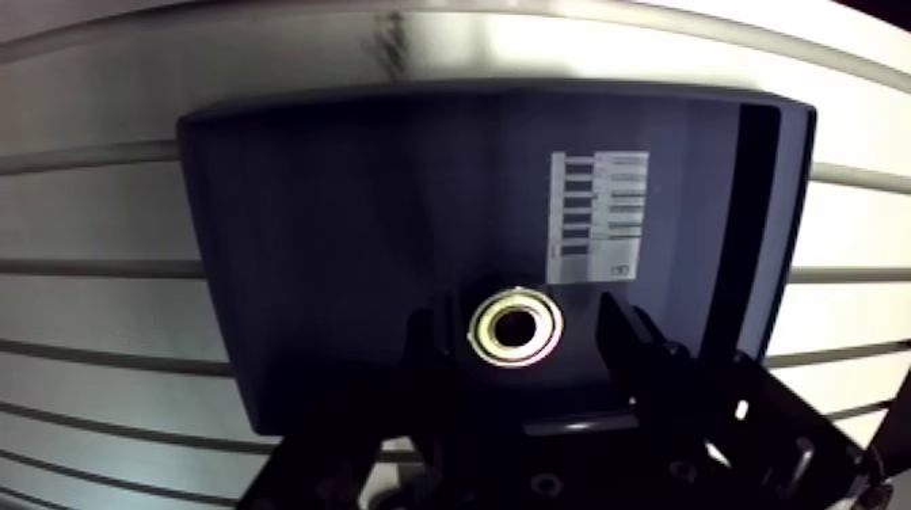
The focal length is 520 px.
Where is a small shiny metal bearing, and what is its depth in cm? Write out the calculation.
Pixel: (510, 354)
Edges: (473, 349), (558, 307)
Span in pixels = √((558 - 473)² + (349 - 307)²) = 95 px
True span ≈ 3.5 cm
Depth = focal length × true span / span in pixels = 520 × 3.5 / 95 = 19.2 cm
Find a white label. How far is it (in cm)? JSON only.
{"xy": [599, 181], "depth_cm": 17.3}
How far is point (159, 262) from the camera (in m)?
0.195
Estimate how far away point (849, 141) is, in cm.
17.0
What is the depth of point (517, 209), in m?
0.178
